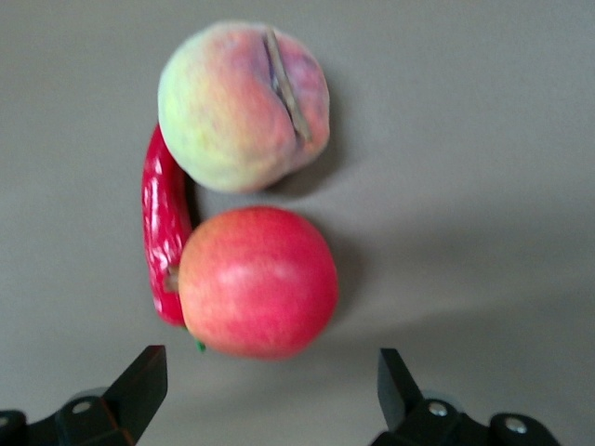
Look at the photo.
1. In a mirror-image copy of this photo, is the red apple to the left or right of the red chili @ column 163, row 232?
Left
2. Starting at the red apple and applying the offset to the red chili @ column 163, row 232 twice, on which side of the red chili @ column 163, row 232 do you land, left or right?
Left
